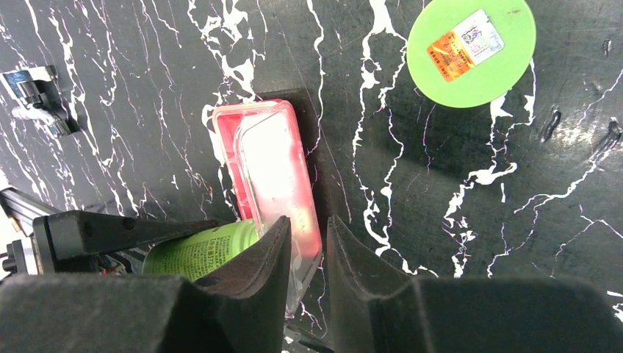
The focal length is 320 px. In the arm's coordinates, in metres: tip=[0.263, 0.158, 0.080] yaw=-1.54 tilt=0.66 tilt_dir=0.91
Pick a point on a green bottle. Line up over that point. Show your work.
Green bottle: at (189, 257)
Where the gripper would land: (363, 167)
Offset right in the image ~ -0.091 m
Offset up in the image ~ -0.058 m
Image right, in the arm's axes = (cos(yaw), sin(yaw)) = (cos(-1.54), sin(-1.54)) = (0.031, -1.000)
Image up, in the arm's axes = (-sin(yaw), cos(yaw)) = (1.000, 0.031)
Move = offset right * image right + offset up * image up = -0.091 * (0.031, -1.000) + (-0.058) * (1.000, 0.031) = (-0.061, 0.089) m
New position = tip + move = (0.263, 0.158) + (-0.061, 0.089) = (0.202, 0.247) m
Length of the move = sqrt((-0.061)**2 + 0.089**2) = 0.108 m
Lined up already (within 0.02 m)? 0.108 >= 0.02, so no
